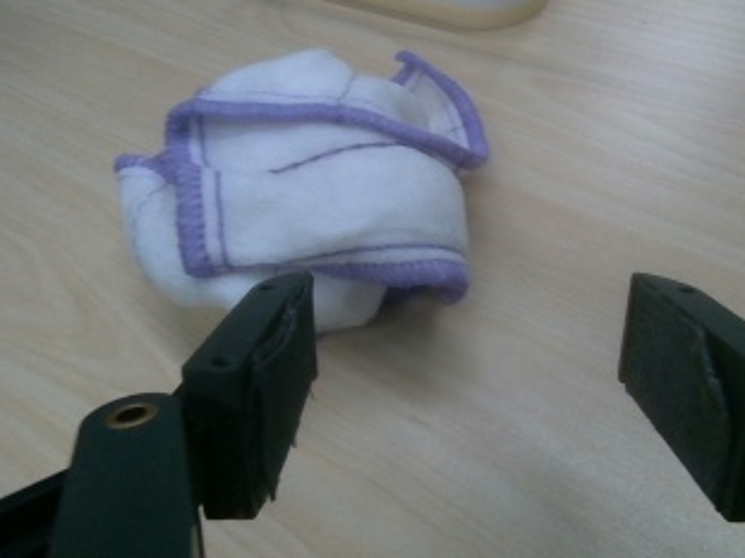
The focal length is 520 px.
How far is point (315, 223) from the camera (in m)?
0.140
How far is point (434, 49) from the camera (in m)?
0.254
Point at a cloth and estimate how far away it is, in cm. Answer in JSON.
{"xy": [310, 187], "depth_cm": 14.4}
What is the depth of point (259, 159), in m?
0.150
